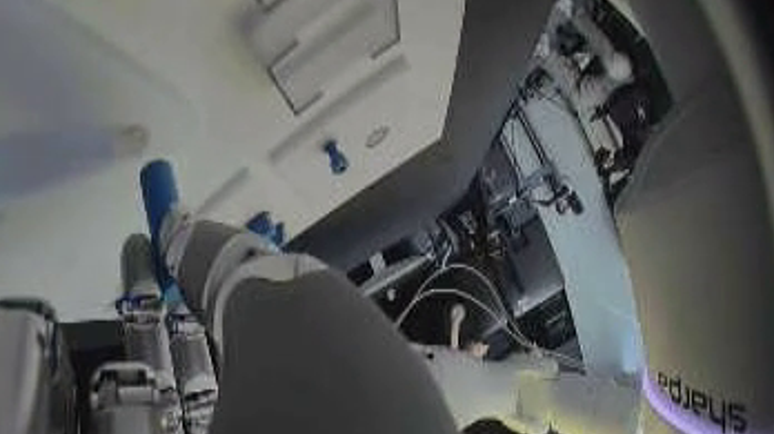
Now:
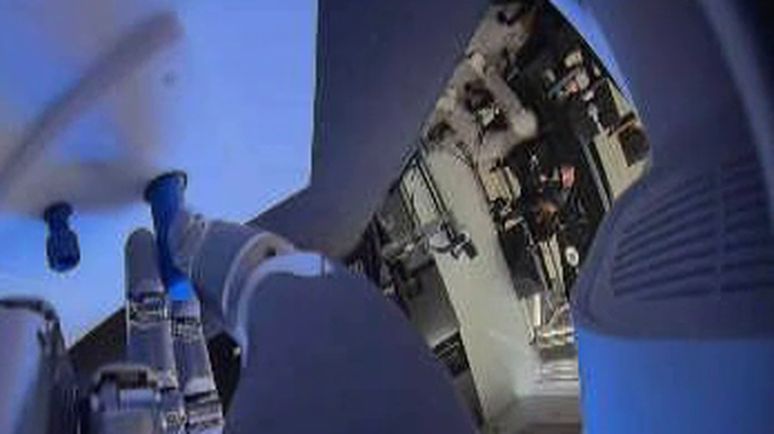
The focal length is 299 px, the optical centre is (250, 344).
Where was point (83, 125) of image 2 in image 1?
[358, 103]
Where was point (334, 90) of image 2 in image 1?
[459, 80]
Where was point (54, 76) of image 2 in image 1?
[353, 79]
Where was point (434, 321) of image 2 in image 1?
[542, 278]
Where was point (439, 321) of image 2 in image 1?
[546, 279]
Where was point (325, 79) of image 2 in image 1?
[455, 76]
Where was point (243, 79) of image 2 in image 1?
[419, 82]
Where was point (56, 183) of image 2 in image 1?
[335, 130]
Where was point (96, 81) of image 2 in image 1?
[368, 84]
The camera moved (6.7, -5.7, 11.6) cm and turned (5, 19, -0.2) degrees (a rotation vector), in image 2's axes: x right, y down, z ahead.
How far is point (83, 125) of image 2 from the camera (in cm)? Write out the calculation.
In image 1: (358, 103)
Lens distortion: too large to triangulate
Depth ≈ 7.8 cm
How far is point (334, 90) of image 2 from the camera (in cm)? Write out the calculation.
In image 1: (459, 80)
Lens distortion: too large to triangulate
Depth ≈ 13.5 cm
